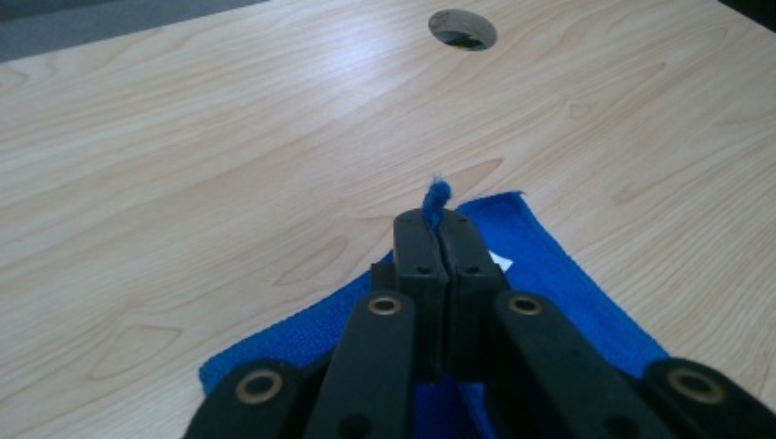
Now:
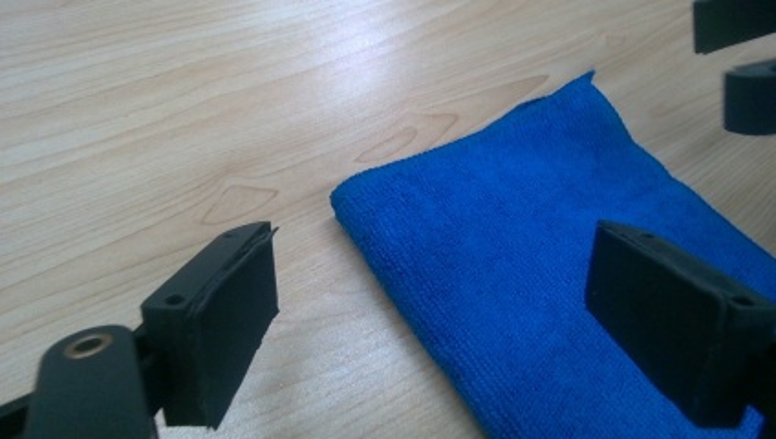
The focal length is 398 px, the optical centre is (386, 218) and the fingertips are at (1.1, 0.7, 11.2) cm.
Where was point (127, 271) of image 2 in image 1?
out of view
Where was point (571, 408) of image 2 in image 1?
out of view
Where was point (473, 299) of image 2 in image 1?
out of view
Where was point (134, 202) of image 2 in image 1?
[13, 355]
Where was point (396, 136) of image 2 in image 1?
[324, 249]
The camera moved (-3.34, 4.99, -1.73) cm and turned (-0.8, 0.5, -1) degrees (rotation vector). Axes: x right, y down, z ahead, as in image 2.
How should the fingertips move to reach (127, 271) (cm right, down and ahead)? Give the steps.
Same point in image 1: out of view, so can't triangulate
Depth by eye ≈ 13.9 cm
Right of the camera ≈ -9.2 cm
Down from the camera ≈ 1.9 cm
Offset = (right, down, depth) − fingertips = (-9.2, 1.9, 13.9) − (1.1, 0.7, 11.2) = (-10.3, 1.2, 2.7) cm
Between the fingers? no
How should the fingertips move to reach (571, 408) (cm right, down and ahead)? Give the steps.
Same point in image 1: out of view, so can't triangulate
Depth by eye ≈ 12.9 cm
Right of the camera = (x − centre x) × depth / focal length = (571 − 386) × 12.9 / 398 = 6.0 cm
Down from the camera = (y − centre y) × depth / focal length = (408 − 218) × 12.9 / 398 = 6.2 cm
Offset = (right, down, depth) − fingertips = (6.0, 6.2, 12.9) − (1.1, 0.7, 11.2) = (4.9, 5.5, 1.7) cm
Between the fingers? no
